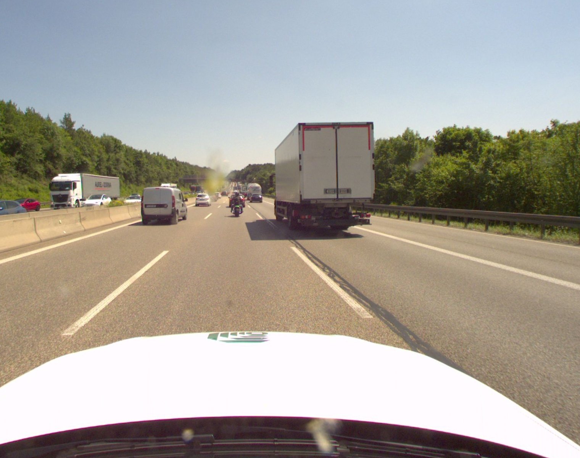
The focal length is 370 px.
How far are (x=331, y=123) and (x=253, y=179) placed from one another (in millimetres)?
60073

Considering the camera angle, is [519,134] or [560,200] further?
[519,134]

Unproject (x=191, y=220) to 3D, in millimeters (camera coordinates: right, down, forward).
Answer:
(-5634, -447, 20320)

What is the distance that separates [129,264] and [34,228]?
576 centimetres

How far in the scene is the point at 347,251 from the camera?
10038 millimetres

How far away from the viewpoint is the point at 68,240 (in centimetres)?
1150

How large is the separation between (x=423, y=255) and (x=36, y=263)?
893cm

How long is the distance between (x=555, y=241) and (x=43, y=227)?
1622 cm

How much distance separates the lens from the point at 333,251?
1002cm

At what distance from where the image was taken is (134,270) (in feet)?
23.5

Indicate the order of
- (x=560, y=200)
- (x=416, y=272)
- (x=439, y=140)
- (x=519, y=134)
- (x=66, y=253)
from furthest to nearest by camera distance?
(x=439, y=140) → (x=519, y=134) → (x=560, y=200) → (x=66, y=253) → (x=416, y=272)

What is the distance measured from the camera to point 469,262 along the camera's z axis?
28.3 ft

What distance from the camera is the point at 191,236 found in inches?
510

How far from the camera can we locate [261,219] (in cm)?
2193

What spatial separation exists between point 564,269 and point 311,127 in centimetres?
737

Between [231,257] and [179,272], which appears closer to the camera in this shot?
[179,272]

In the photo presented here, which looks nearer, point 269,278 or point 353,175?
point 269,278

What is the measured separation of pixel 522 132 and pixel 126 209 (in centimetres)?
2686

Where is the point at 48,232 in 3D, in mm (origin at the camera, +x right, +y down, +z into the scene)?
(-8319, 142, 11659)

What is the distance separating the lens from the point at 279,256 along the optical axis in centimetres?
895

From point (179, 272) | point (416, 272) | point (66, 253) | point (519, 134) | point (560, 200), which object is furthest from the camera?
point (519, 134)

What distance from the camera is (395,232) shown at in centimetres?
1484

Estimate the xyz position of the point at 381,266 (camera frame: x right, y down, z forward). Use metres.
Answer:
(1.76, 0.72, 7.98)
